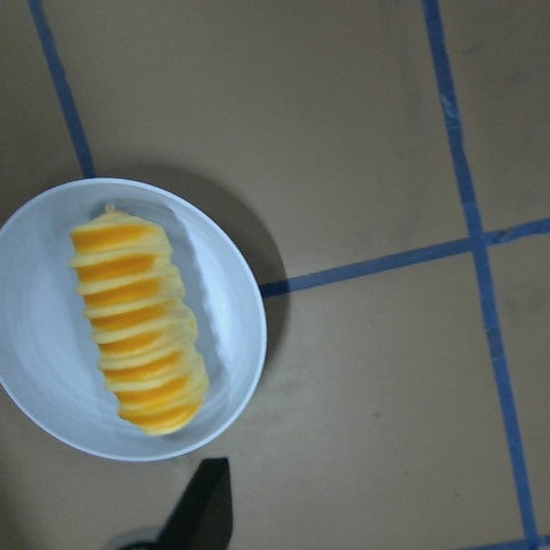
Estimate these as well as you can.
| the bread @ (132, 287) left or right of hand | Left. |
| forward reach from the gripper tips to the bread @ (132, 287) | 17.6 centimeters. |
